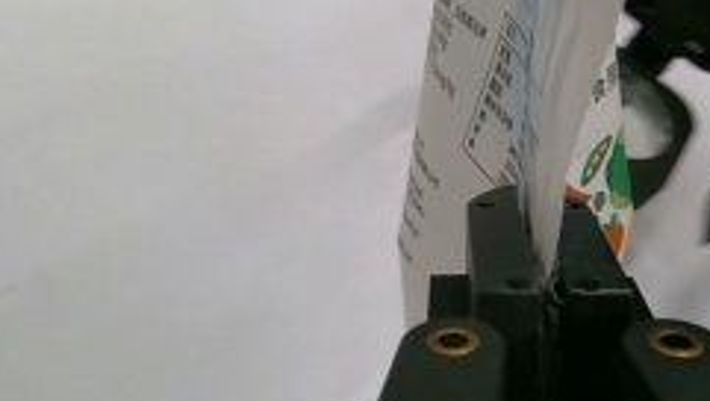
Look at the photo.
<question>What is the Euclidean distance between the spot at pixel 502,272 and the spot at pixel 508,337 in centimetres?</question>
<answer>0.9</answer>
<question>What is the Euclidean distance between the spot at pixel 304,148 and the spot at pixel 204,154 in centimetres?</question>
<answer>4.4</answer>
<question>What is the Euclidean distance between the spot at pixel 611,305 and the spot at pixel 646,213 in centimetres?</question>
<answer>29.0</answer>
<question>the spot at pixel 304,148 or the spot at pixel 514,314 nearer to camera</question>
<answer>spot at pixel 514,314</answer>
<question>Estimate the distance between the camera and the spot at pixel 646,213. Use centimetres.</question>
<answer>33.6</answer>
